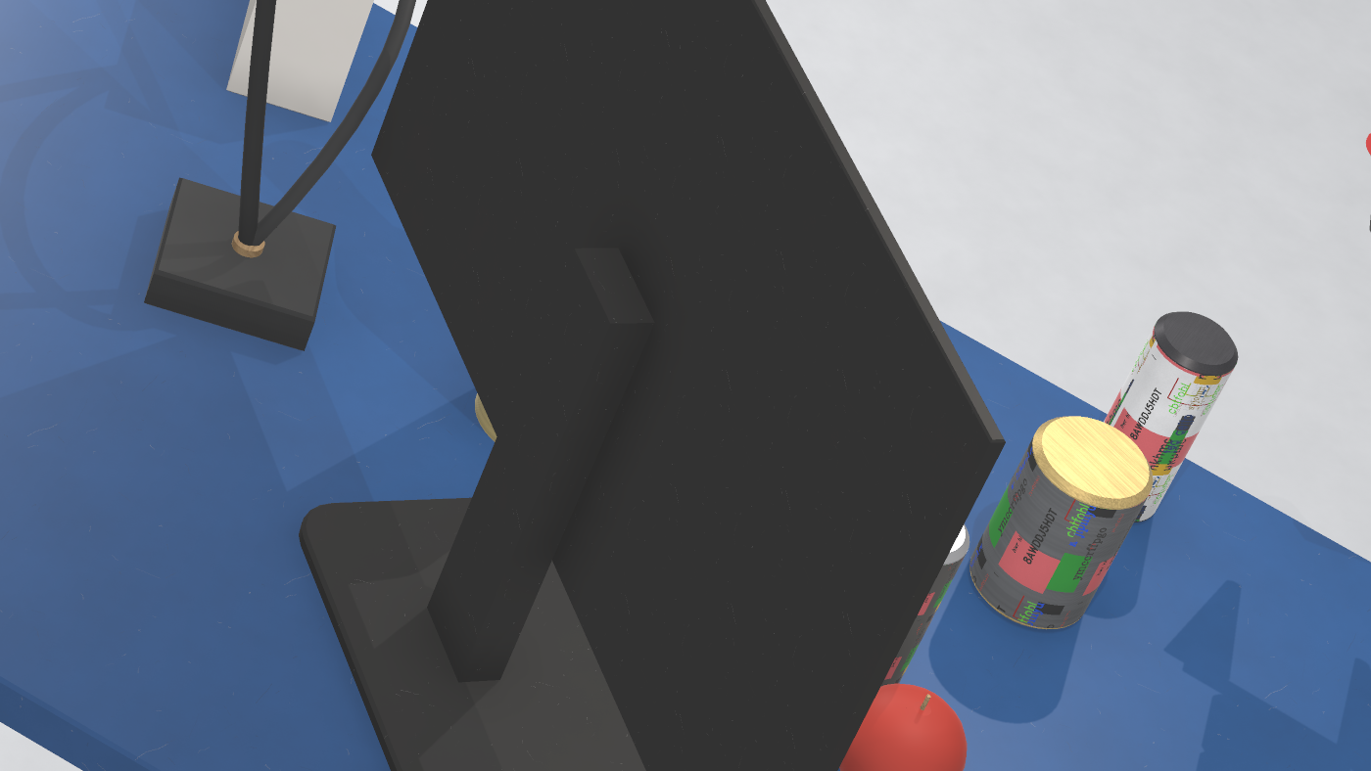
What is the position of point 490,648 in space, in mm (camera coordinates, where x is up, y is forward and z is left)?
(-141, 2432, 105)

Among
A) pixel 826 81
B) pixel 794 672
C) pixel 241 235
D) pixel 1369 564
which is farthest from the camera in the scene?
pixel 826 81

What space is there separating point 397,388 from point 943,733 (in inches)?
15.41

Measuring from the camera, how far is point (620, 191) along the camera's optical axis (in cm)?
231.9

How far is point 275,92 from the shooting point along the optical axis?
2758 mm

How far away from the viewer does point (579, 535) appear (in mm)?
2370

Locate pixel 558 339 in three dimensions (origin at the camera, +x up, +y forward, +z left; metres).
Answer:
(0.024, 2.326, 0.065)

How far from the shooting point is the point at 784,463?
85.48 inches

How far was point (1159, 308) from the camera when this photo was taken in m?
3.93

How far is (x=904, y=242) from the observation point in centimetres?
388.0

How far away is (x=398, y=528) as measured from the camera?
2.52 metres

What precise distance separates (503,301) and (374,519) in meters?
0.16

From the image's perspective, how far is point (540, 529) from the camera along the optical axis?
2373mm

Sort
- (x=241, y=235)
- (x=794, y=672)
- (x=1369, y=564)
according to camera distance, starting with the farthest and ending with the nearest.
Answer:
1. (x=1369, y=564)
2. (x=241, y=235)
3. (x=794, y=672)

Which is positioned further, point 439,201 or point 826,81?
point 826,81

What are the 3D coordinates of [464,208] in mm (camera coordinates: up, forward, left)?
(97, 2486, 121)

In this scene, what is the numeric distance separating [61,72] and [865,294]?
78.8 cm

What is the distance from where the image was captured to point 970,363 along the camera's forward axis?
2.80m

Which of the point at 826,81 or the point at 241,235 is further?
the point at 826,81

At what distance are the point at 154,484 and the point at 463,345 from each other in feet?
0.61

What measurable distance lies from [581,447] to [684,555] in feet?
0.34

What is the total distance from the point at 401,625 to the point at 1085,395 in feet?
4.71
